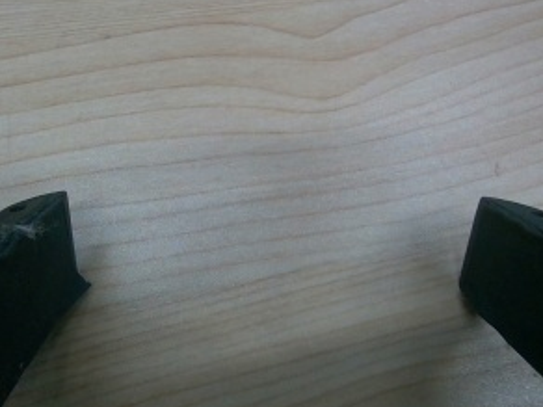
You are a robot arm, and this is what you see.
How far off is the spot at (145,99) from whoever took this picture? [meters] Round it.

0.11

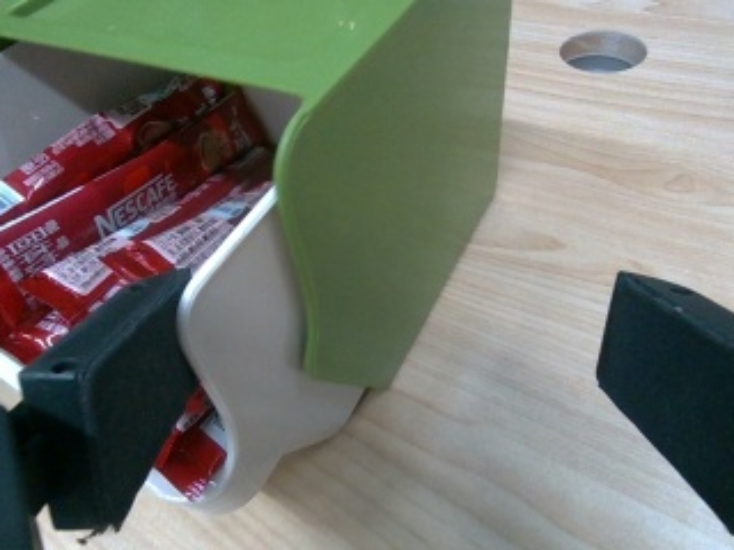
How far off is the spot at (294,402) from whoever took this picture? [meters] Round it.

0.13

